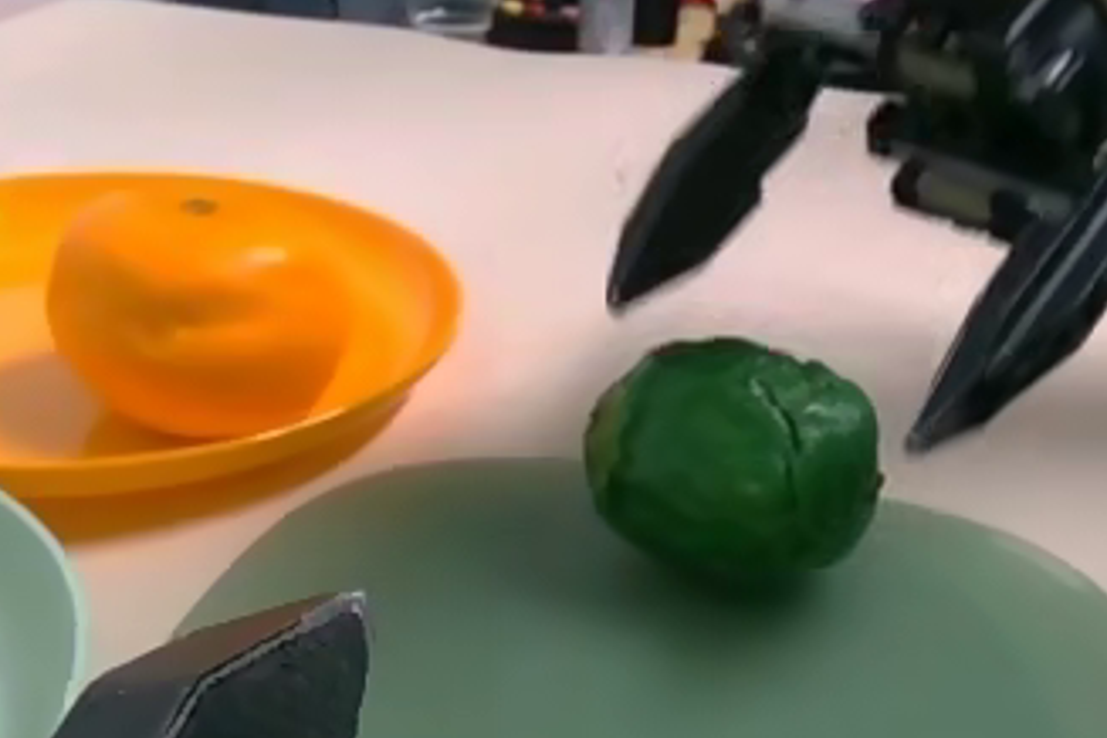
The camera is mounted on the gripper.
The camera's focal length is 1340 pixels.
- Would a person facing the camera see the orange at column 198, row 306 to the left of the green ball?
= no
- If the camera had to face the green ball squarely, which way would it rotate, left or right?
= right
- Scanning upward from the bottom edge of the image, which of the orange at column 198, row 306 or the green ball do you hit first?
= the green ball
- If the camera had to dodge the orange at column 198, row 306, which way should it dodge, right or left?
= right
